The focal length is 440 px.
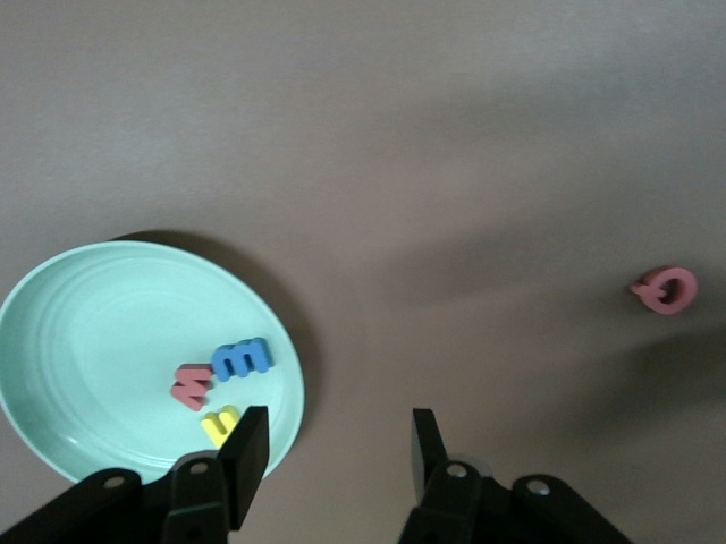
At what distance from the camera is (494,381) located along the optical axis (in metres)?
0.316

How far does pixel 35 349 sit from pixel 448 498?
30.5 cm

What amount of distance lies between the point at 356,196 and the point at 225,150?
8.4cm

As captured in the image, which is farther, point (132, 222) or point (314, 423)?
point (314, 423)

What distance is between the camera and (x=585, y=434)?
0.333 m

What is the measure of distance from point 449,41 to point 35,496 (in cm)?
44.5

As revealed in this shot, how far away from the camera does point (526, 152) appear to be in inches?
10.48

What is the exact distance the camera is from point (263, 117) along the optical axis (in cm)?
25.8

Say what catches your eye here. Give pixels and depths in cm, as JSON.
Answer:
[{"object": "yellow letter", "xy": [221, 425], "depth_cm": 31.7}]

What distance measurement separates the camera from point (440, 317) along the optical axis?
30.0 centimetres

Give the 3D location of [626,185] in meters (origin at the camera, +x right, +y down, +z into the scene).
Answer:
(0.163, -0.057, 0.273)

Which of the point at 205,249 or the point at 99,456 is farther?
the point at 99,456

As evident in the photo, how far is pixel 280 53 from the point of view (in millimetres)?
247

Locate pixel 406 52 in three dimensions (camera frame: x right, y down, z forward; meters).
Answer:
(0.023, -0.127, 0.248)

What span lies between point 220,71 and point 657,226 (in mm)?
286

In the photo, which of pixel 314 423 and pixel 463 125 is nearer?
pixel 463 125

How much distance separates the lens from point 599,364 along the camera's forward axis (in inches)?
12.34

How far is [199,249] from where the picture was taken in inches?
11.10
